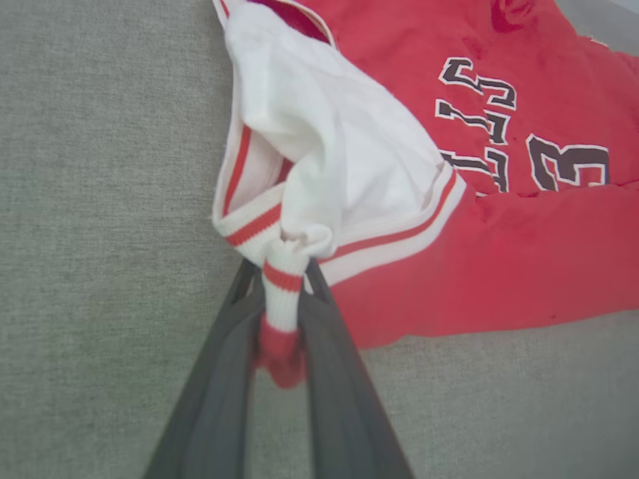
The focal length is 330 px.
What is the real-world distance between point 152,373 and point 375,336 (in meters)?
0.099

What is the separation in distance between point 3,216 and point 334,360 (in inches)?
5.82

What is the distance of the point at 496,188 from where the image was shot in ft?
0.669

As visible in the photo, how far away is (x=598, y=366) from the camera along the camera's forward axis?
223 mm

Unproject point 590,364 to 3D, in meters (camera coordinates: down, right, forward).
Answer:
(0.081, 0.175, 0.220)

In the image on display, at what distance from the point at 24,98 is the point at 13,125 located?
0.015 meters

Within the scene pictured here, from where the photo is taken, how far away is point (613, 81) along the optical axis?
0.871 feet

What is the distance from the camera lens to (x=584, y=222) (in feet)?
0.736

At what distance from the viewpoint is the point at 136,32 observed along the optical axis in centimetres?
16.0

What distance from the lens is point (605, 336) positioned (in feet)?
0.749

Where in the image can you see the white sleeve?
(329, 152)

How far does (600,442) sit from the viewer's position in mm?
218

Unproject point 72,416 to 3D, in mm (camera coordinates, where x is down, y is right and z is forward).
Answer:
(69, -95, 119)

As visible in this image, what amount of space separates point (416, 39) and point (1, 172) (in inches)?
9.46

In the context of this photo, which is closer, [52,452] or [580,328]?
[52,452]

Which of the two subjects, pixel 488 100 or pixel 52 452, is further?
pixel 488 100

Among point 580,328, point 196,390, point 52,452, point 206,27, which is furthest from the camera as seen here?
point 580,328

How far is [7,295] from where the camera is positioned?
0.118 m
